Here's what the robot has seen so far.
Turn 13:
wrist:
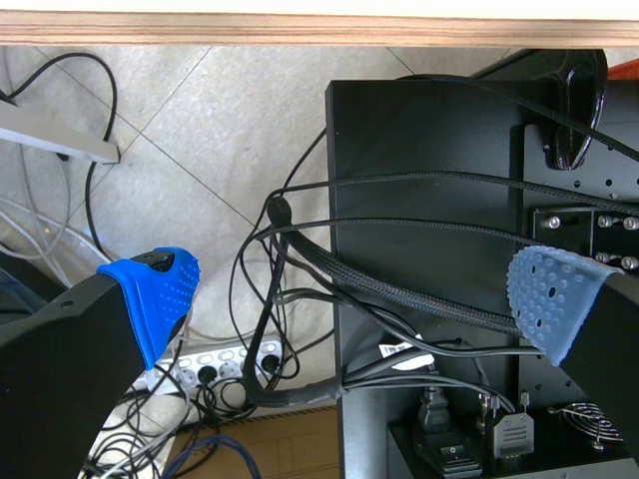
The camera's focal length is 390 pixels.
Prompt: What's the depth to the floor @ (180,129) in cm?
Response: From the lens, the floor @ (180,129) is about 78.2 cm away.

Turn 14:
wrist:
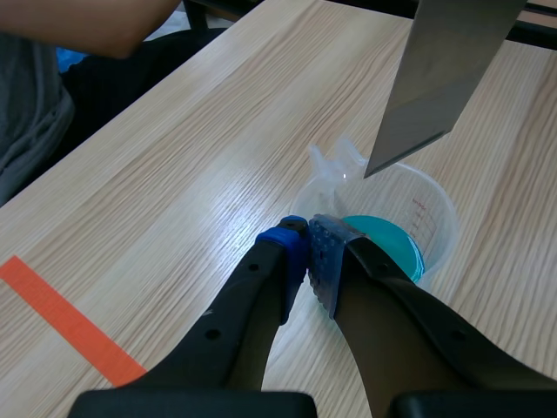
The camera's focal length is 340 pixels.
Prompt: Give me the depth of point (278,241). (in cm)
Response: From the viewpoint of this photo, point (278,241) is 9.9 cm away.

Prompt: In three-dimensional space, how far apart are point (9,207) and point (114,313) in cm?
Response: As the crow flies, point (9,207) to point (114,313) is 17.7 cm.

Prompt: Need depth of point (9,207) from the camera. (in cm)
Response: Looking through the camera, point (9,207) is about 33.6 cm away.

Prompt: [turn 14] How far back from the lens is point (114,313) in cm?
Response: The distance from the camera to point (114,313) is 26.7 cm.

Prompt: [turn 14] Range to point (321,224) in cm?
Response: Looking through the camera, point (321,224) is about 11.0 cm away.

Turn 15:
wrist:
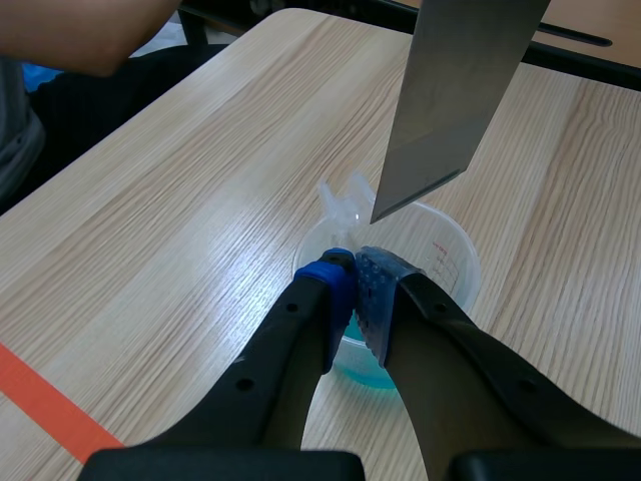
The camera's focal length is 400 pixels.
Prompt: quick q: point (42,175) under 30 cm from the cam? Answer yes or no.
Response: no

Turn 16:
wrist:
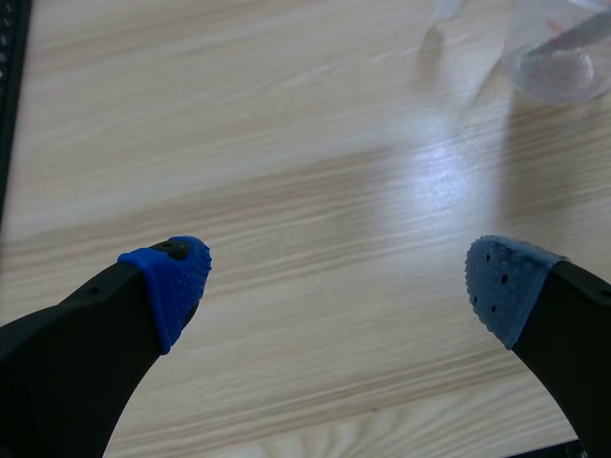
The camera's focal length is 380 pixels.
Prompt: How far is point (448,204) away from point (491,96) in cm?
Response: The 3D distance between point (448,204) and point (491,96) comes to 9.4 cm.

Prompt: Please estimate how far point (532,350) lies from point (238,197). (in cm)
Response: As the crow flies, point (532,350) to point (238,197) is 20.7 cm.

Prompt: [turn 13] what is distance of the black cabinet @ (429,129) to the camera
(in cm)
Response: The estimated depth of the black cabinet @ (429,129) from the camera is 31.4 cm.

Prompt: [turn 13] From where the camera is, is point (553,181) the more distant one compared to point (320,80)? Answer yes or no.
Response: no

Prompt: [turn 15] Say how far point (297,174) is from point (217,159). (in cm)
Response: In the real scene, point (297,174) and point (217,159) are separated by 8.1 cm, point to point.

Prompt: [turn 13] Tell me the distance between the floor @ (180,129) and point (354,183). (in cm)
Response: As the crow flies, the floor @ (180,129) to point (354,183) is 59.9 cm.

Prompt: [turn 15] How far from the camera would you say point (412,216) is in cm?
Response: Looking through the camera, point (412,216) is about 23.0 cm away.

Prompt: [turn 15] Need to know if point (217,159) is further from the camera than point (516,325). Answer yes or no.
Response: yes

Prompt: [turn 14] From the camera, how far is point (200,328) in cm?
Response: Point (200,328) sits 6.5 cm from the camera.

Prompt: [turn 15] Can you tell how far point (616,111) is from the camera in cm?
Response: The estimated depth of point (616,111) from the camera is 40.1 cm.

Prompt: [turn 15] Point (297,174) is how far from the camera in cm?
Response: Point (297,174) sits 36.1 cm from the camera.

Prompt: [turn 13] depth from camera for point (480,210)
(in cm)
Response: In camera coordinates, point (480,210) has a depth of 32.8 cm.

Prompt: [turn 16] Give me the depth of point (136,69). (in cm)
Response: The camera depth at point (136,69) is 31.3 cm.

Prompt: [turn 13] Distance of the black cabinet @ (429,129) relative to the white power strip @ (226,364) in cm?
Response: The distance separating the white power strip @ (226,364) and the black cabinet @ (429,129) is roughly 64.2 cm.

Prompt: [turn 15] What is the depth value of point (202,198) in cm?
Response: In camera coordinates, point (202,198) has a depth of 34.7 cm.

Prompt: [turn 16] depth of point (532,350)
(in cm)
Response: The distance from the camera to point (532,350) is 9.2 cm.

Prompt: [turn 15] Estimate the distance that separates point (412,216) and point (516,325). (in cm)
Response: A straight line from point (412,216) to point (516,325) would be 11.7 cm long.

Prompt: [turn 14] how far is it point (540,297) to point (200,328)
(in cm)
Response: The direct distance between point (540,297) and point (200,328) works out to 27.9 cm.

